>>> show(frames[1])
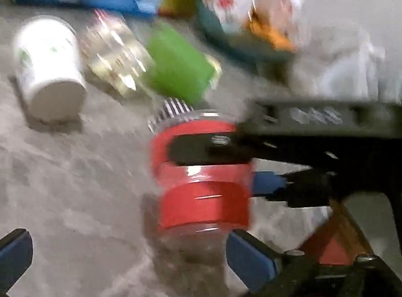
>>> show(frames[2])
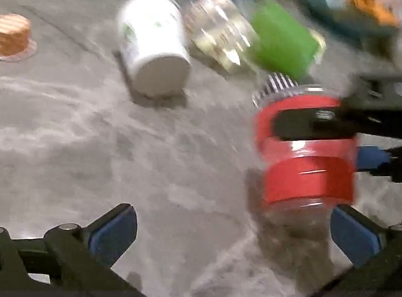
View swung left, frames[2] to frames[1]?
no
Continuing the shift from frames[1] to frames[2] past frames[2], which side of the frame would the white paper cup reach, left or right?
right
